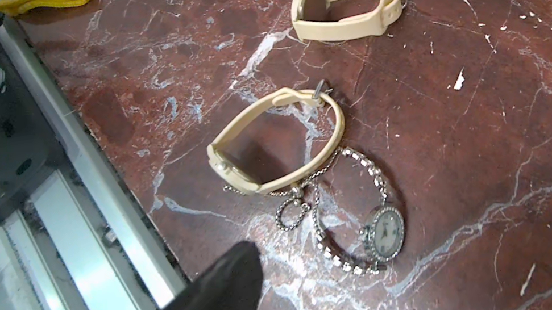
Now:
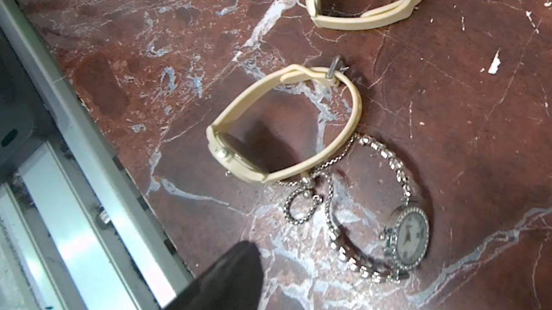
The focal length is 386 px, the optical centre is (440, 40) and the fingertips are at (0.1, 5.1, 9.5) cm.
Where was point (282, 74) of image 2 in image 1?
[274, 97]
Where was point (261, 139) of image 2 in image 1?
[255, 156]
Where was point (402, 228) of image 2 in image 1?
[379, 224]
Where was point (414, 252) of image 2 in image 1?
[391, 247]
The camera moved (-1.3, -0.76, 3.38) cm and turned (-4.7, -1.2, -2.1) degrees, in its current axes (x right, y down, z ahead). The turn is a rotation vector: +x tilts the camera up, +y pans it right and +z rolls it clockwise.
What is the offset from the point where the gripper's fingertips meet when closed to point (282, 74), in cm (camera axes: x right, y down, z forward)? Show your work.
In image 1: (274, 97)
Lens distortion: small, but non-square pixels can throw off triangulation
Depth ≈ 21.0 cm
Right of the camera = (x − centre x) × depth ÷ focal length = (282 − 440) × 21.0 ÷ 386 = -8.6 cm
Down from the camera = (y − centre y) × depth ÷ focal length = (74 − 40) × 21.0 ÷ 386 = 1.8 cm
Offset = (right, down, depth) − fingertips = (-8.6, 1.8, 21.0) − (0.1, 5.1, 9.5) = (-8.7, -3.3, 11.5) cm
If I closed now, would that point be between the fingertips? no
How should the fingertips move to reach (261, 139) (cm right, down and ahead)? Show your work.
In image 1: (255, 156)
Lens distortion: small, but non-square pixels can throw off triangulation
Depth ≈ 21.6 cm
Right of the camera ≈ -10.0 cm
Down from the camera ≈ 5.2 cm
Offset = (right, down, depth) − fingertips = (-10.0, 5.2, 21.6) − (0.1, 5.1, 9.5) = (-10.1, 0.1, 12.1) cm
If I closed now, would that point be between the fingertips? no
